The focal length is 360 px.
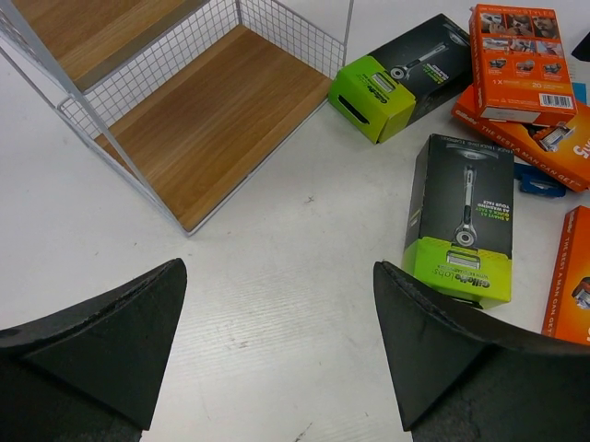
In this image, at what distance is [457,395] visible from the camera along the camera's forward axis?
0.244 ft

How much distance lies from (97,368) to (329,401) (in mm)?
330

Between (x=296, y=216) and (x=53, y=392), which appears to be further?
(x=296, y=216)

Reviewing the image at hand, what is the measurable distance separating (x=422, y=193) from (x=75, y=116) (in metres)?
0.455

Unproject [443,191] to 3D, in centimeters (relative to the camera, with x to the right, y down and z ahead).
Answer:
(16.4, -3.7, 39.4)

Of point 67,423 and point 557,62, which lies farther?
point 557,62

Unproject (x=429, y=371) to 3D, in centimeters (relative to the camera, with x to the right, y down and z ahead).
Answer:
(3.4, 3.7, 9.0)

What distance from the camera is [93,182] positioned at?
0.462m

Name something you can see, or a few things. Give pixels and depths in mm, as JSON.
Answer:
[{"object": "bottom board", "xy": [222, 121], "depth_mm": 480}]

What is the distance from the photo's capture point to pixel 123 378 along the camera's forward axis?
0.312 ft

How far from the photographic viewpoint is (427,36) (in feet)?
1.578

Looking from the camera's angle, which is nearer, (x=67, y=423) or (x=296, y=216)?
(x=67, y=423)

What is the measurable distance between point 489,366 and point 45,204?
523 mm

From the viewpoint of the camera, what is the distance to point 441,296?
0.104 metres

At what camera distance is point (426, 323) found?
0.092 metres

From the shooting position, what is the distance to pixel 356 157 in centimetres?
47.3

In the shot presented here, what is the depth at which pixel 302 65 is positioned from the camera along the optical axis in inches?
20.27

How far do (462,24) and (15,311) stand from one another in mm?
727
